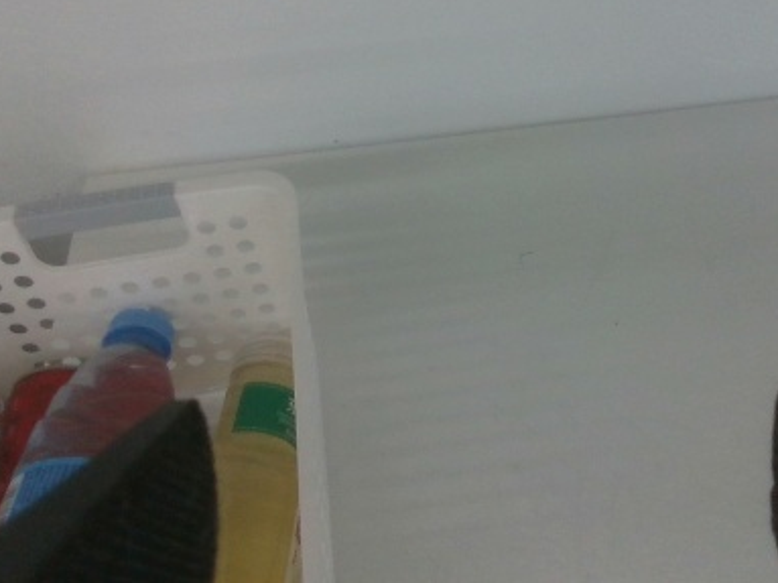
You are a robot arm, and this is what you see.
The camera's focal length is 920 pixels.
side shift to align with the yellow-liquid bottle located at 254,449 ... left: 103 millimetres
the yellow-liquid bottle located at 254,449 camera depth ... 423 millimetres
